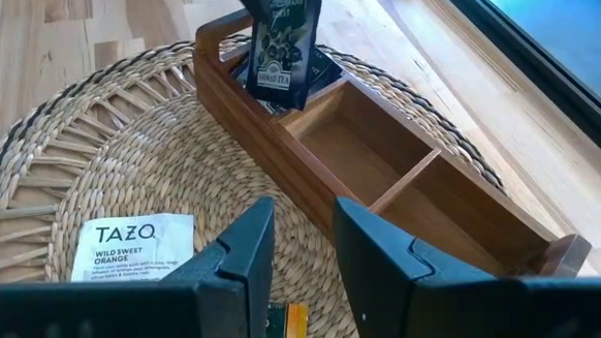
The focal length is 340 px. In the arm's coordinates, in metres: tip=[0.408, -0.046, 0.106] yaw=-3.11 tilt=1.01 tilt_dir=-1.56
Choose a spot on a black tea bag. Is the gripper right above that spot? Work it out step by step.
Black tea bag: at (284, 42)
Going straight down, the gripper lands at: (287, 295)
Gap right in the picture ≈ -0.006 m
Gap up in the picture ≈ 0.126 m
Picture right, in the arm's axes = (cos(yaw), sin(yaw)) = (cos(-3.11), sin(-3.11)) = (-1.000, -0.032)
Picture up, in the arm's axes = (-sin(yaw), cos(yaw)) = (0.032, -1.000)
Move = gap right × picture right + gap up × picture up = -0.006 × (-1.000, -0.032) + 0.126 × (0.032, -1.000) = (0.010, -0.126) m
Target = tip + move = (0.408, -0.046) + (0.010, -0.126) = (0.418, -0.172) m
Distance to move = √(0.010² + (-0.126)²) = 0.126 m
Lined up (within 0.02 m)? 0.126 ≥ 0.02, so no
